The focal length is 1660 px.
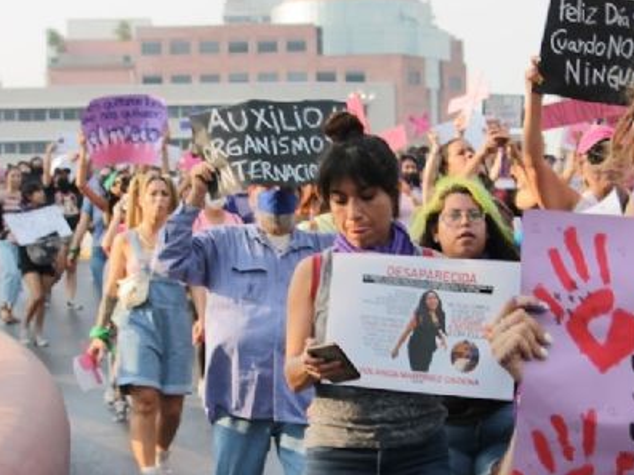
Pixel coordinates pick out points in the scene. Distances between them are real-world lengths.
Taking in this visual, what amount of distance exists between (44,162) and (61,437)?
24263 mm

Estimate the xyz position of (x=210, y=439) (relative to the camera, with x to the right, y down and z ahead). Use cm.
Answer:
(-78, 148, 1213)

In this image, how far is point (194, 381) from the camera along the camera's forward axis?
384 inches

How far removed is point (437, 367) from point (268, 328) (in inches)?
90.8

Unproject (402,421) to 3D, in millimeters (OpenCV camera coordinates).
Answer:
(256, 549, 4924)

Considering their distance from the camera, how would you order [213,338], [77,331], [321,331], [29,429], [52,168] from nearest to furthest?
[29,429], [321,331], [213,338], [77,331], [52,168]

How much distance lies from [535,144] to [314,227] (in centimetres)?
251

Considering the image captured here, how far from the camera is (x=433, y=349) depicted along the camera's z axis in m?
4.74

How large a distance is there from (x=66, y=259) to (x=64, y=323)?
33.0 inches

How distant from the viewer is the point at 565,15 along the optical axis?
265 inches

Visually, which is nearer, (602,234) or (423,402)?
(602,234)

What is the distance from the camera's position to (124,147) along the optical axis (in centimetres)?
1500

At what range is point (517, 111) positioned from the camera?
2209cm

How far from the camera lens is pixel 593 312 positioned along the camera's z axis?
285cm

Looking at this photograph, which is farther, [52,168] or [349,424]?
[52,168]

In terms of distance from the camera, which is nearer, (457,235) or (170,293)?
(457,235)

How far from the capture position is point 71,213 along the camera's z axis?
2441 centimetres

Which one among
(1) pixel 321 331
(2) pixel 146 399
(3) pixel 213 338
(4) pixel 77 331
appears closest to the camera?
(1) pixel 321 331

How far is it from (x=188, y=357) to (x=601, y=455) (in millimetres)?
6930

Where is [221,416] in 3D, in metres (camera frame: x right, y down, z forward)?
(-0.41, 0.77, 7.12)

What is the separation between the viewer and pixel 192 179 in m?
7.25

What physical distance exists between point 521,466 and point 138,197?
7.65 metres

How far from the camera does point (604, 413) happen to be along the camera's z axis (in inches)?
111
